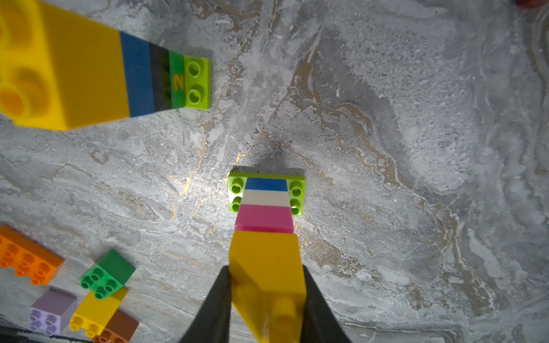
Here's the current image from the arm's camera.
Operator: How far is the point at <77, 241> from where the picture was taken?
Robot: It's roughly 0.195m from the lens.
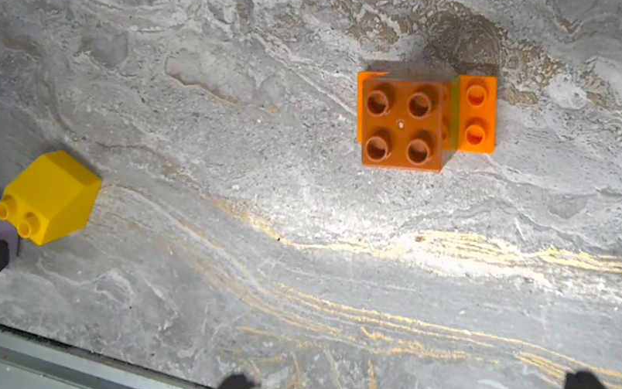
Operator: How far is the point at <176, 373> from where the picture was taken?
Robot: It's roughly 0.335m from the lens.
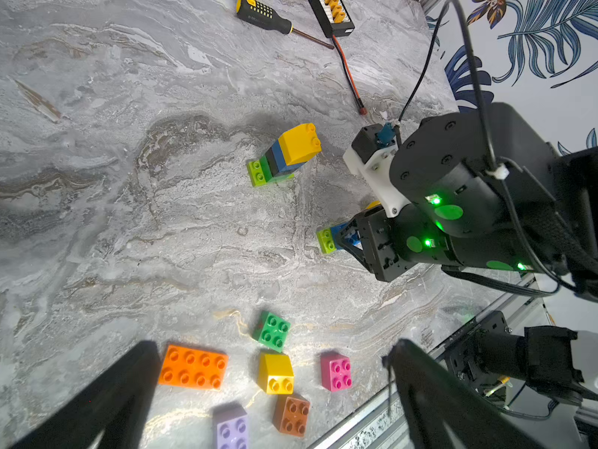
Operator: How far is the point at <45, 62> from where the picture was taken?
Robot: It's roughly 0.231m from the lens.
